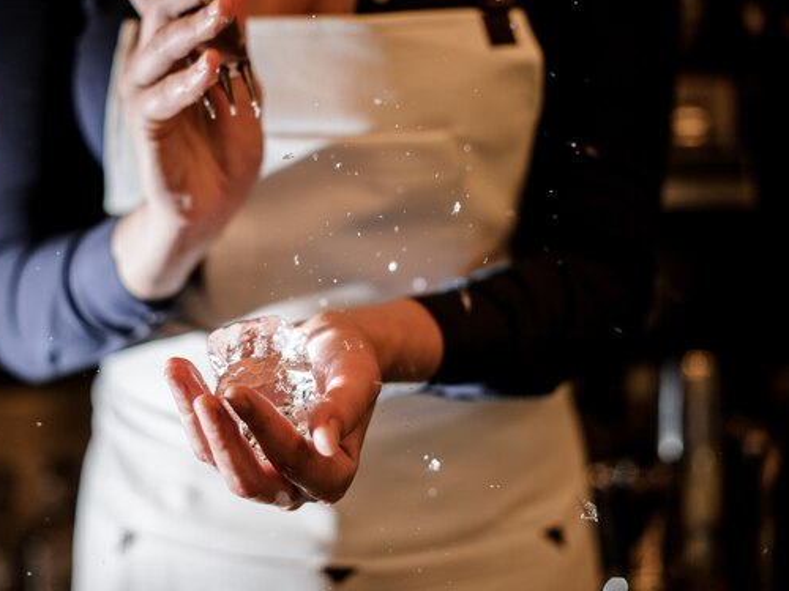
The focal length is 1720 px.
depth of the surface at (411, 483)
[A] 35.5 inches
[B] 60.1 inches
[A]
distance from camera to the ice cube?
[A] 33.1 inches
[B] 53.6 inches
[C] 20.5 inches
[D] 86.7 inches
[A]
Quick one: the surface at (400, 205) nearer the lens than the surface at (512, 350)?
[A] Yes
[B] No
[A]
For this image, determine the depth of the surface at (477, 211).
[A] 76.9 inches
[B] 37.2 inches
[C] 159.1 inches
[B]
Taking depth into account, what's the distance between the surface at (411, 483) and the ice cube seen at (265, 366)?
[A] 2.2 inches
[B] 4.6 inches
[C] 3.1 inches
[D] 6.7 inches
[B]
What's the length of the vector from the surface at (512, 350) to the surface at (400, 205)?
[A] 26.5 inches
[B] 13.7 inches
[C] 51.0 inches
[B]
